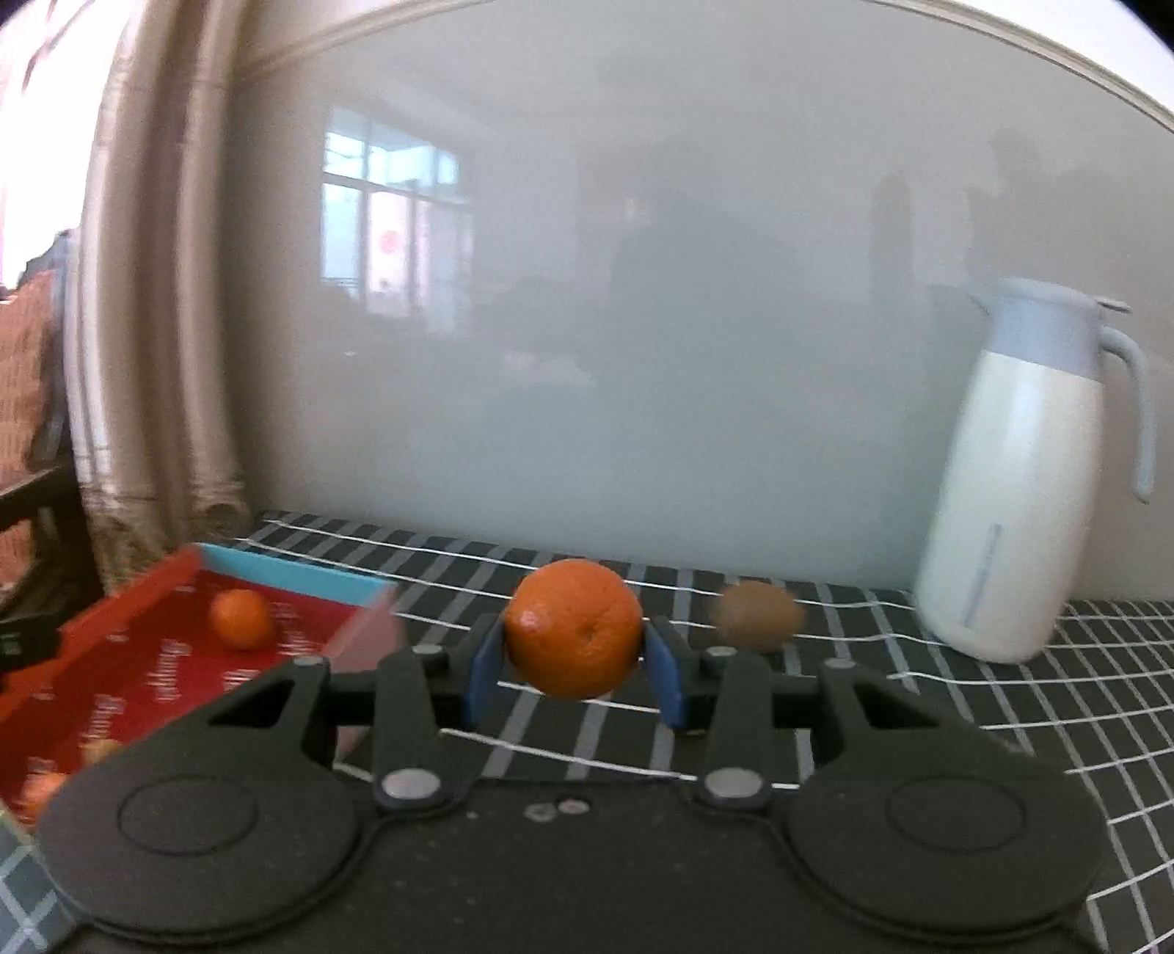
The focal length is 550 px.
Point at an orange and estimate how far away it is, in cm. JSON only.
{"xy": [573, 637], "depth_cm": 12.3}
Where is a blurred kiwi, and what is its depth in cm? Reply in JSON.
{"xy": [760, 615], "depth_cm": 31.7}
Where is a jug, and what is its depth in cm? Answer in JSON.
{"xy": [1028, 470], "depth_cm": 26.2}
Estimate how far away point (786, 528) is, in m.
0.439
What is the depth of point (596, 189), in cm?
39.5
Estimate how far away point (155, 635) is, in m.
0.272
